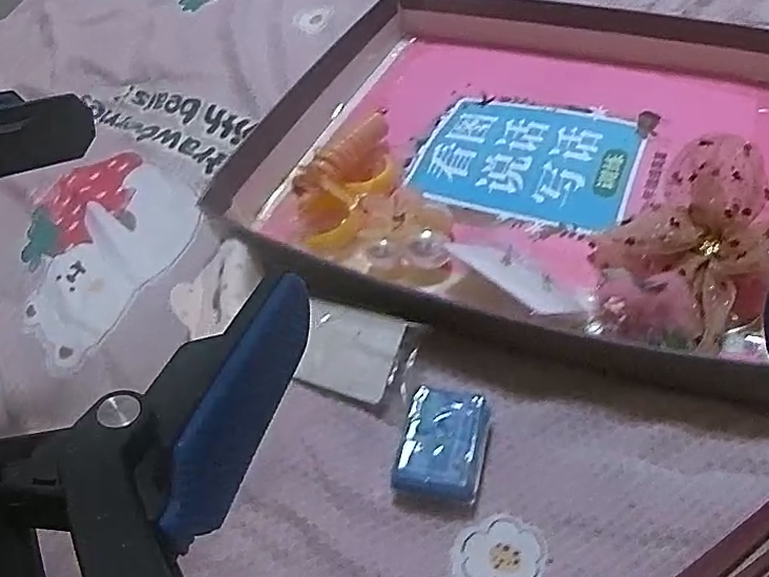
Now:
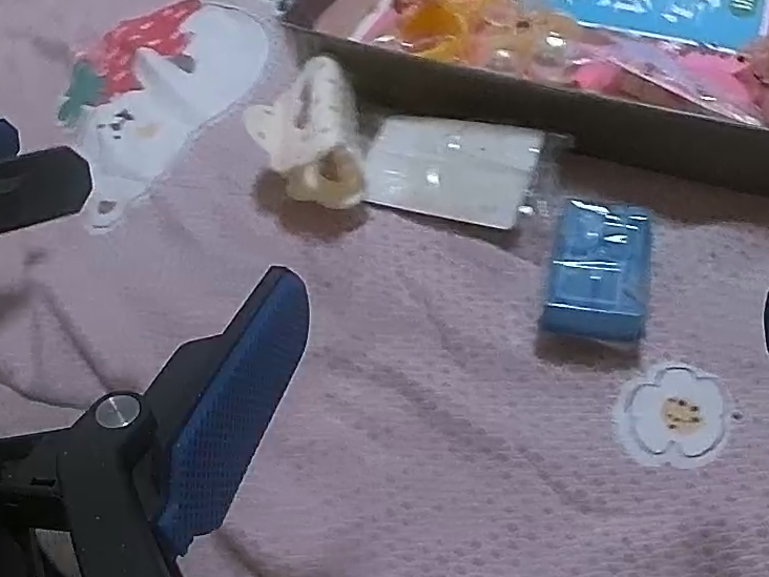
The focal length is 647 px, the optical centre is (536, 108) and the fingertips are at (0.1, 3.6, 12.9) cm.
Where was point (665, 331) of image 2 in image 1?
[498, 491]
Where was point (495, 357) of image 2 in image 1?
[363, 505]
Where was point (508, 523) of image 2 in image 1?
out of view
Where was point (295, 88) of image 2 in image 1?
[213, 267]
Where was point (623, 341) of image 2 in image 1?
[459, 500]
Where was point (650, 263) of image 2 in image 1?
[488, 436]
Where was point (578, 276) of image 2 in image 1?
[420, 452]
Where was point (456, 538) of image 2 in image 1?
out of view
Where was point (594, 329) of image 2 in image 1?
[433, 492]
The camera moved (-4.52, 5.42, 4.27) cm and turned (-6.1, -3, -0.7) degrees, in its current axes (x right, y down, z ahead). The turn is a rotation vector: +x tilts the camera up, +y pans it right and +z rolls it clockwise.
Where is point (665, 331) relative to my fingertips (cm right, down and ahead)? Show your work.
Same point in image 1: (498, 491)
Lens distortion: too large to triangulate
Depth ≈ 19.1 cm
Right of the camera ≈ 4.0 cm
Down from the camera ≈ 7.0 cm
From the fingertips = (right, down, depth) - fingertips = (4.0, 7.0, 19.1) - (0.1, 3.6, 12.9) = (3.9, 3.4, 6.2) cm
Would the fingertips close on that exact spot? no
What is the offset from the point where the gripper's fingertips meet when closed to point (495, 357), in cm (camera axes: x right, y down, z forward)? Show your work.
Same point in image 1: (363, 505)
Lens distortion: too large to triangulate
Depth ≈ 18.9 cm
Right of the camera ≈ -1.3 cm
Down from the camera ≈ 7.7 cm
From the fingertips = (right, down, depth) - fingertips = (-1.3, 7.7, 18.9) - (0.1, 3.6, 12.9) = (-1.4, 4.1, 6.0) cm
Would the fingertips close on that exact spot? no
